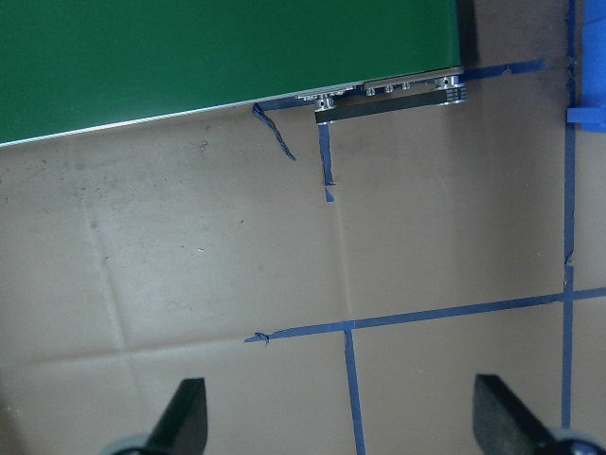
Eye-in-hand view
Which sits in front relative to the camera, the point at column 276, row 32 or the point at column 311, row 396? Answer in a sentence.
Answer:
Pretty sure it's the point at column 276, row 32.
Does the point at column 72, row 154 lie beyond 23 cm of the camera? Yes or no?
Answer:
Yes
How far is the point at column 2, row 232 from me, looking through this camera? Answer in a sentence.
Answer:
It's 45.6 cm away.
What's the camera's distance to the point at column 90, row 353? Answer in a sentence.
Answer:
I'd say 49.1 cm.
